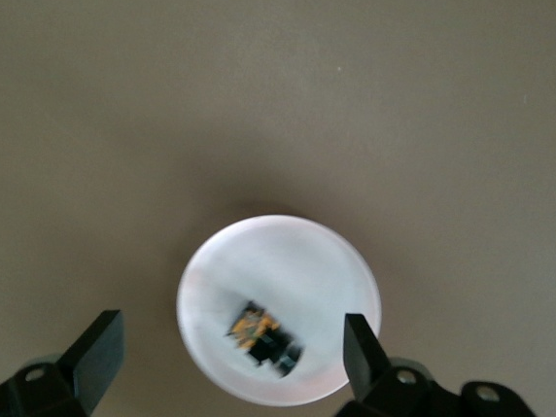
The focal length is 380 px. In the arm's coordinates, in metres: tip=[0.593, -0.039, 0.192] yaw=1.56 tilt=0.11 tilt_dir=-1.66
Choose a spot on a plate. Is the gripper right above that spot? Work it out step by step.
Plate: pixel (289, 251)
Going straight down, the gripper lands at: (269, 228)
Gap right in the picture ≈ 0.018 m
Gap up in the picture ≈ -0.022 m
Picture right, in the arm's axes = (cos(yaw), sin(yaw)) = (cos(1.56), sin(1.56)) = (0.011, 1.000)
Picture up, in the arm's axes = (-sin(yaw), cos(yaw)) = (-1.000, 0.011)
Move = gap right × picture right + gap up × picture up = 0.018 × (0.011, 1.000) + (-0.022) × (-1.000, 0.011) = (0.022, 0.018) m
Goal = tip + move = (0.593, -0.039) + (0.022, 0.018) = (0.615, -0.021) m
Length of the move = √(0.022² + 0.018²) = 0.028 m
Lined up (within 0.02 m)? 0.028 ≥ 0.02, so no
